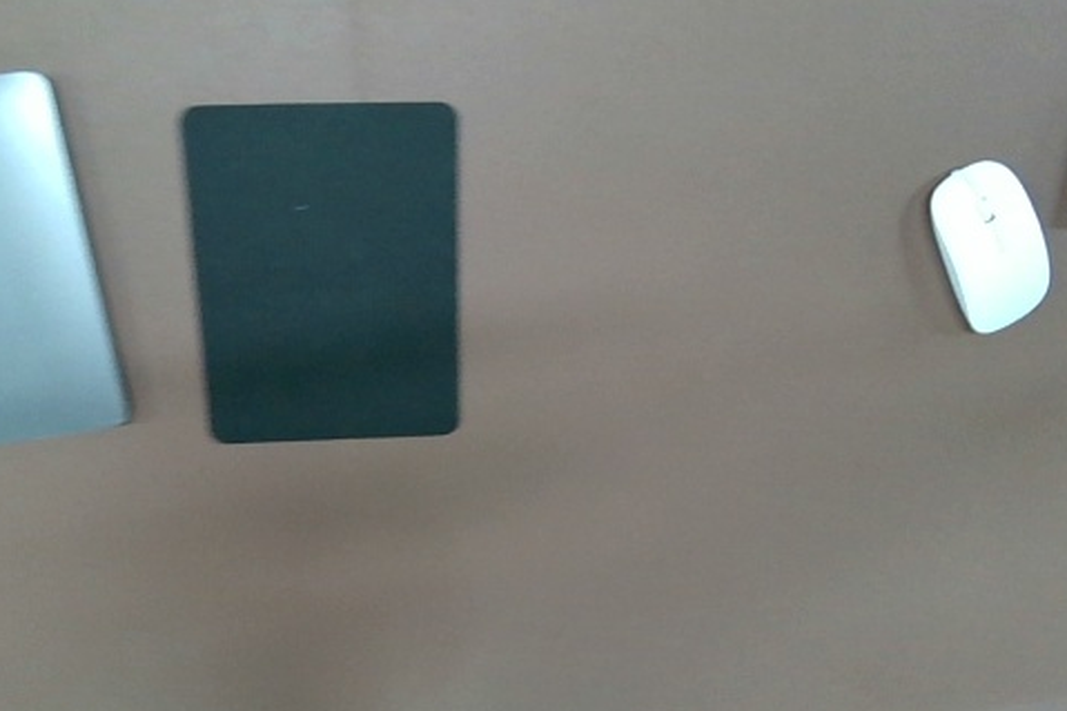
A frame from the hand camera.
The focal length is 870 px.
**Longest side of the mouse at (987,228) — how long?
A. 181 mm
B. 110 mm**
B

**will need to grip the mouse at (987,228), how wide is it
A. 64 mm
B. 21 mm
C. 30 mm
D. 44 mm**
A

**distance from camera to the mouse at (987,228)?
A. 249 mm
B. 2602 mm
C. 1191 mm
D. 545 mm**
D

